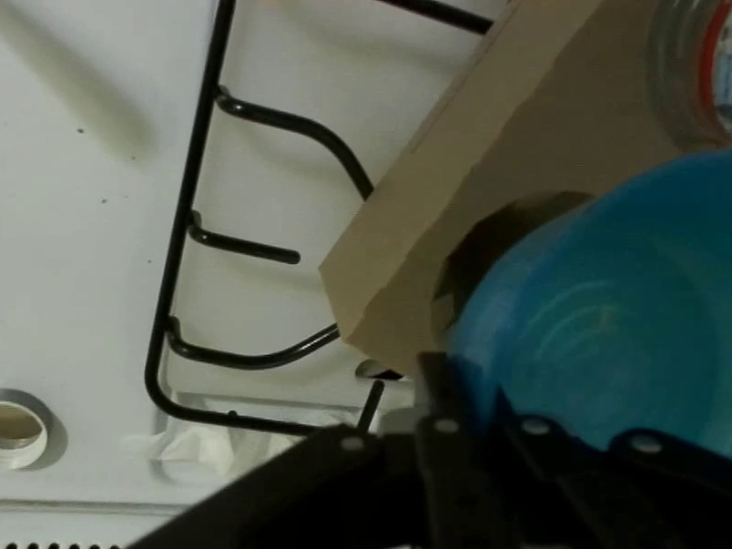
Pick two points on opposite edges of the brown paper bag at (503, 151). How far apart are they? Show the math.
Actual span ~ 14.8 cm
Endpoints: (328, 298), (646, 34)
Span in the image = sqrt((646 - 328)**2 + (298 - 34)**2) = 413 px
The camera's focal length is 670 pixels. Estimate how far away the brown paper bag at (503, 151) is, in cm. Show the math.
Distance = focal length * actual span / span in the image = 670 * 14.8 / 413 = 24.0 cm
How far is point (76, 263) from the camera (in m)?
0.336
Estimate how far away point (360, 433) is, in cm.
12.3
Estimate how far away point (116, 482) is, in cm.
39.8
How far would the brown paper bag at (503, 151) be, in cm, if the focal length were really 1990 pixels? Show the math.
Distance = focal length * actual span / span in the image = 1990 * 14.8 / 413 = 71.3 cm
